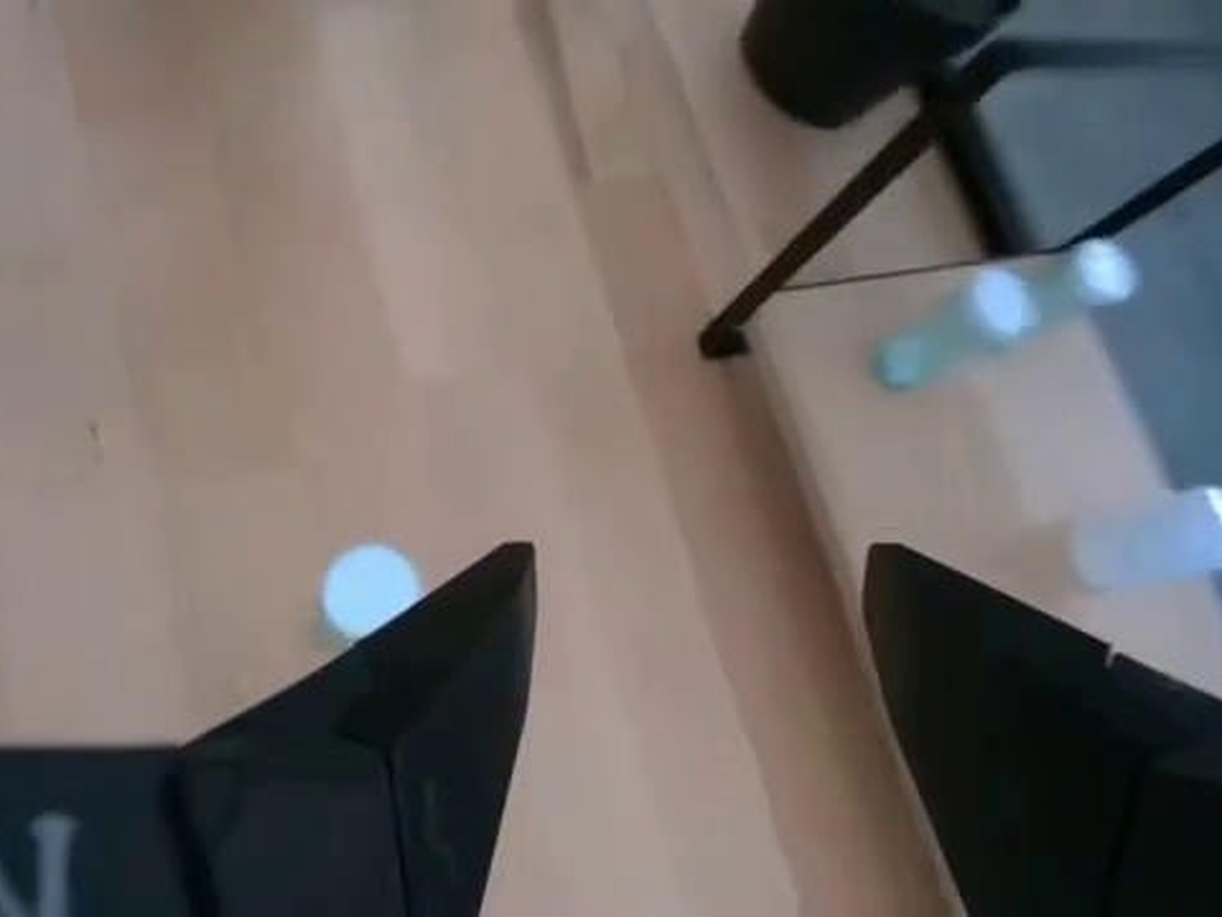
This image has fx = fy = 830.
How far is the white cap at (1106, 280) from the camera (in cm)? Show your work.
Actual span: about 2.6 cm
Endpoints: (1087, 243), (1117, 302)
Span in the image = sqrt((1117 - 1087)^2 + (302 - 243)^2) = 66 px
Distance = focal length * actual span / span in the image = 830 * 2.6 / 66 = 32.7 cm
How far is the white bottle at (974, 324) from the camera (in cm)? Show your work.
Actual span: about 6.5 cm
Endpoints: (891, 385), (1027, 287)
Span in the image = sqrt((1027 - 891)^2 + (385 - 287)^2) = 168 px
Distance = focal length * actual span / span in the image = 830 * 6.5 / 168 = 32.1 cm
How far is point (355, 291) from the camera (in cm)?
32.5
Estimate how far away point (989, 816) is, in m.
0.077
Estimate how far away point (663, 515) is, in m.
0.343
